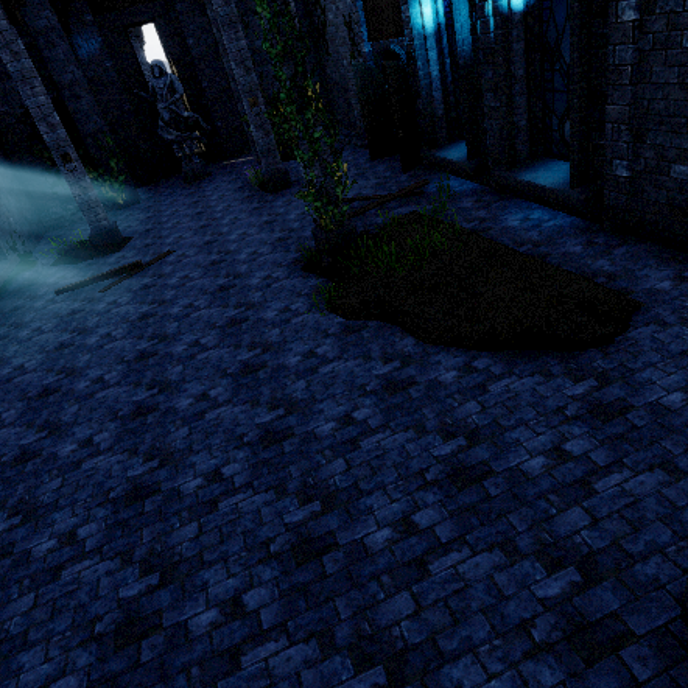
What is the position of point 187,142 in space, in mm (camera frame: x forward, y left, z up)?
(17875, 5756, 7443)

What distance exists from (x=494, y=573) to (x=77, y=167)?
13.2 metres

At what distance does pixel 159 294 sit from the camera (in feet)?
31.9

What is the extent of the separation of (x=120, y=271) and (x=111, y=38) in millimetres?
11774

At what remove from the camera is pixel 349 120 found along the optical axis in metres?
16.9

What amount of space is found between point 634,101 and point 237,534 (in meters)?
7.03

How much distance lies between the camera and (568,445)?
4.52 meters

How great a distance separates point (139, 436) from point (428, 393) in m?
3.52

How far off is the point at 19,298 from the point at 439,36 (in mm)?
11244

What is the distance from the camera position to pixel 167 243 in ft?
40.9

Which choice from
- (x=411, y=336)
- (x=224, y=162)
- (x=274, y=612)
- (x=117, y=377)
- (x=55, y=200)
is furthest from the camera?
(x=224, y=162)

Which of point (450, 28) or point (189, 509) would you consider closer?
point (189, 509)

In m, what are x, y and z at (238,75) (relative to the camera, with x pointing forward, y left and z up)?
(12.55, 2.73, 6.99)

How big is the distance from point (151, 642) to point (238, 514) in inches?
46.4

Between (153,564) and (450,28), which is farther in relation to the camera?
(450,28)

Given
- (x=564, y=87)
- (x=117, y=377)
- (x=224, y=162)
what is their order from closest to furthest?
(x=117, y=377) → (x=564, y=87) → (x=224, y=162)

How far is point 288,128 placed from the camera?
8.04 m

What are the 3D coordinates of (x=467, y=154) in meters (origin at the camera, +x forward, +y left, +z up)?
(10.13, -2.55, 3.93)

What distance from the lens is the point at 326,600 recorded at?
153 inches

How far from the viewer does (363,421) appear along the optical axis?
5.40 m

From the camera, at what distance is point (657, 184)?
6577 mm

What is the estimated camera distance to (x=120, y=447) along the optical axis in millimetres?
6007

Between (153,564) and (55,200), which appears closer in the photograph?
(153,564)
